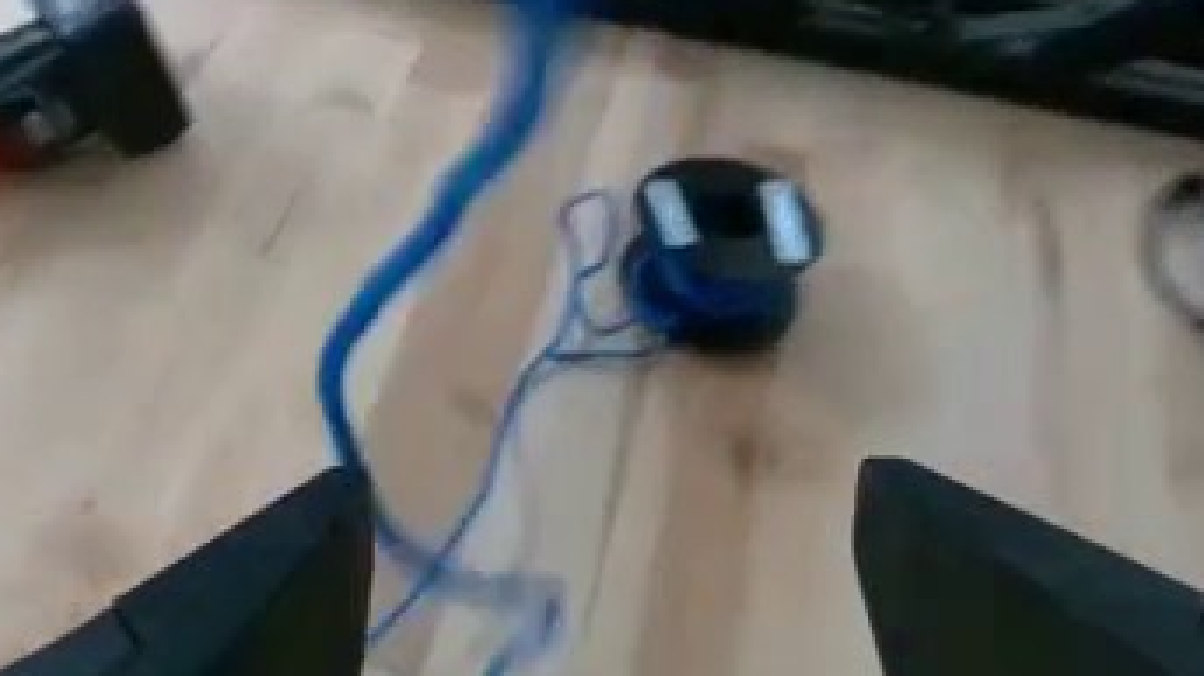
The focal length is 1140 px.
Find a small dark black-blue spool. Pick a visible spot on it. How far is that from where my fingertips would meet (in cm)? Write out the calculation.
Where the fingertips would meet: at (601, 512), depth: about 11.0 cm
Small dark black-blue spool: at (726, 264), depth: about 38.2 cm
Ahead = object depth - fingertip depth = 38.2 - 11.0 = 27.2 cm
Right of the fingertips: about 6.7 cm
Down from the fingertips: about -3.6 cm
Distance = sqrt(ahead^2 + right^2 + down^2) = sqrt(27.2^2 + 6.7^2 + (-3.6)^2) = 28.2 cm
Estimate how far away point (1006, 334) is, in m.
0.413
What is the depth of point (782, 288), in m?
0.391
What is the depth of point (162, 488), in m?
0.357
